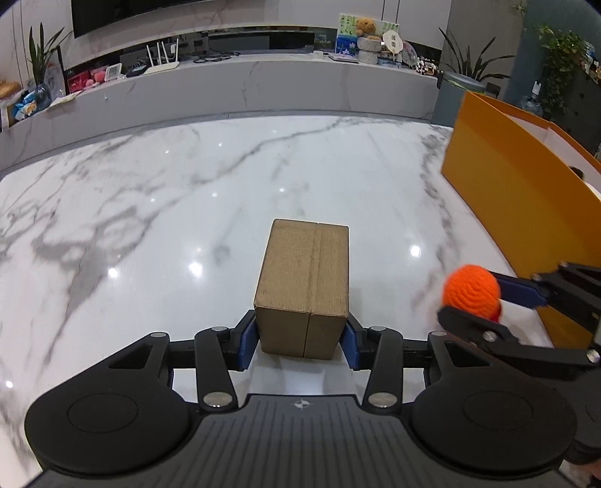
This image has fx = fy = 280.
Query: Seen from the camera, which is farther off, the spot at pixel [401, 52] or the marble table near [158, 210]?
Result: spot at pixel [401, 52]
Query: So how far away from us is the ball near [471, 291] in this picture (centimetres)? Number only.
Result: 14.4
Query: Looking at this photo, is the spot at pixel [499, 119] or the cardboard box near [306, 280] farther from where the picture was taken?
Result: spot at pixel [499, 119]
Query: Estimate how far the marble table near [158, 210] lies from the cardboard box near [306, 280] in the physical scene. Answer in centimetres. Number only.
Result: 18.8
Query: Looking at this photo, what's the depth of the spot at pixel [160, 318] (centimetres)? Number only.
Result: 16.9
